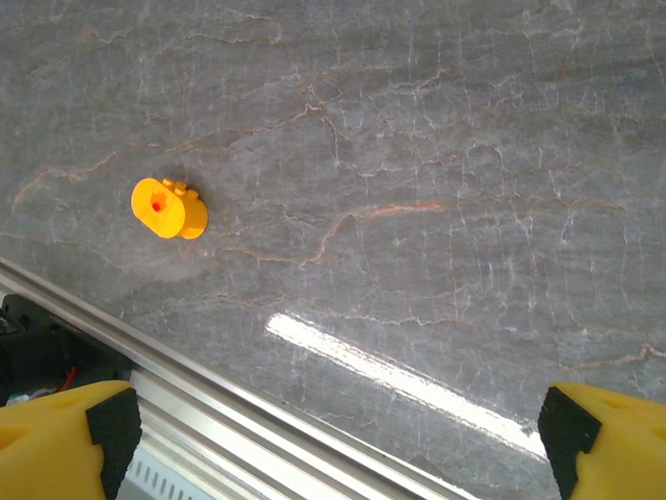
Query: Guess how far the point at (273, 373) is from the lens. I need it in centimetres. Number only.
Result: 35
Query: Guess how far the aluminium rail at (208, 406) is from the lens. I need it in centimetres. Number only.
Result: 38
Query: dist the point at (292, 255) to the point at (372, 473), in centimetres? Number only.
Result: 18
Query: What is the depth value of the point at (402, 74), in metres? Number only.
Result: 0.30
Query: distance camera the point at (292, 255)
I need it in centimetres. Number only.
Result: 34
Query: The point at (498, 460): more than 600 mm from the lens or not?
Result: no
